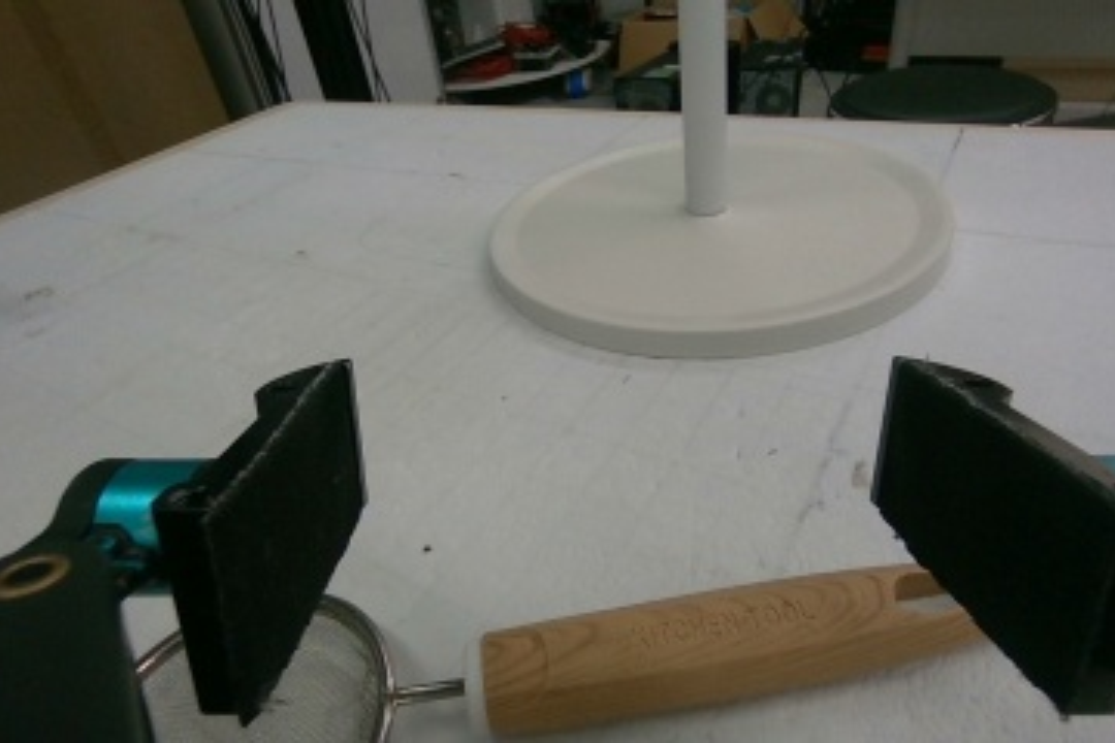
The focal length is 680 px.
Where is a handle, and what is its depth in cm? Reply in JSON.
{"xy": [713, 642], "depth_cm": 13.9}
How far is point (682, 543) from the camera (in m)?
0.181
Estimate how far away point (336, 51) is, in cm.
143.6
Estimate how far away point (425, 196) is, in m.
0.421
